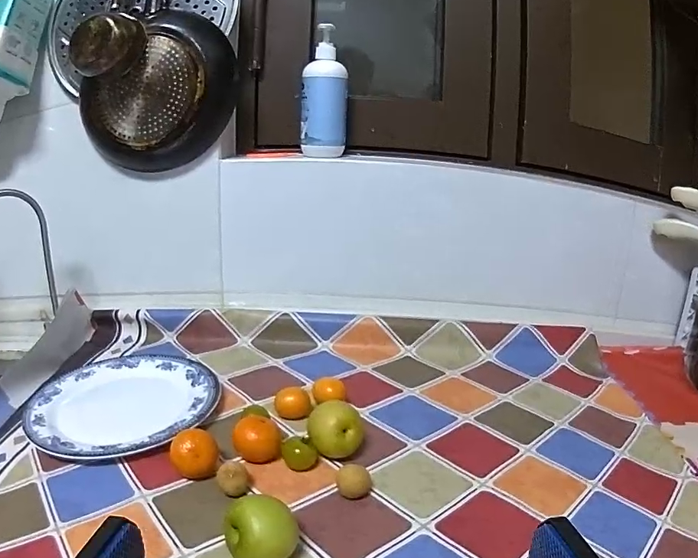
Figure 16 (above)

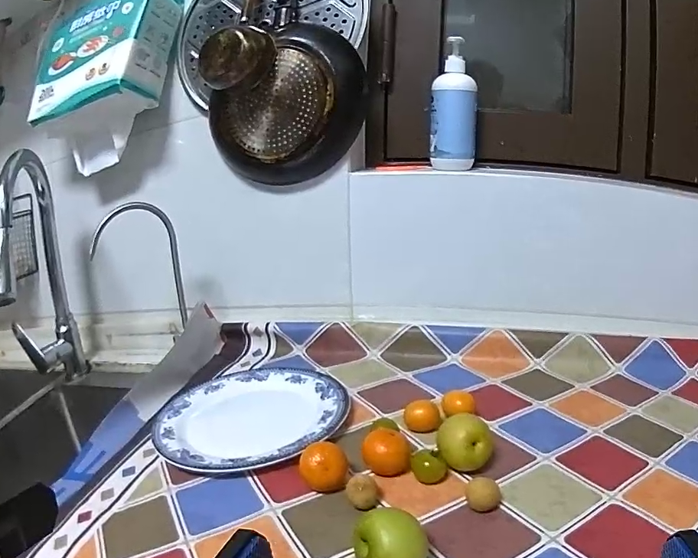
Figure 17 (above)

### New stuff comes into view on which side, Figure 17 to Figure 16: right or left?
right

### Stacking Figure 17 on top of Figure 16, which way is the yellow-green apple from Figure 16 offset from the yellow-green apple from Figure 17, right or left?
left

